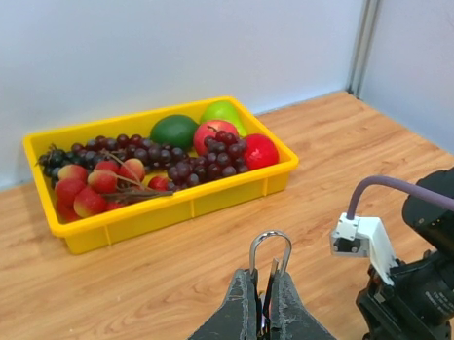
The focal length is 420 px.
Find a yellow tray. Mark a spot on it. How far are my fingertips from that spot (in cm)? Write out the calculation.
Where the fingertips would meet: pixel (264, 278), depth ≈ 14.9 cm
Yellow tray: pixel (110, 227), depth ≈ 55.8 cm
Forward = object depth - fingertip depth = 55.8 - 14.9 = 40.9 cm
Right of the fingertips ≈ -20.8 cm
Down from the fingertips ≈ -2.0 cm
Straight-line distance = sqrt(forward^2 + right^2 + down^2) = sqrt(40.9^2 + (-20.8)^2 + (-2.0)^2) = 45.9 cm
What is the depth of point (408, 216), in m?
0.34
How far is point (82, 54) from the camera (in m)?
0.64
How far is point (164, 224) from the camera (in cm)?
61.4
